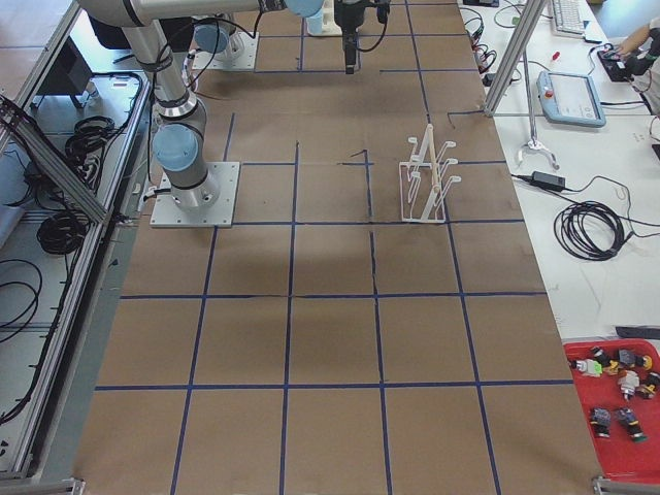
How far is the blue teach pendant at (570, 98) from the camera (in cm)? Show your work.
Endpoints: (539, 95), (600, 101)
Physical size ≈ 23.9 cm
Size in pixels = √((600 − 539)² + (101 − 95)²) = 61 px
Focal length ≈ 380 px
Distance from the camera = focal length × physical size ÷ size in pixels = 380 × 23.9 ÷ 61 = 148.9 cm
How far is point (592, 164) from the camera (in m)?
1.386
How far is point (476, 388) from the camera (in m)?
0.939
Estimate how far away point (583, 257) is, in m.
1.197
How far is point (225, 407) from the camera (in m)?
0.924
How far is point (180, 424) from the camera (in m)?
0.906
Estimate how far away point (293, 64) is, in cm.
156.7
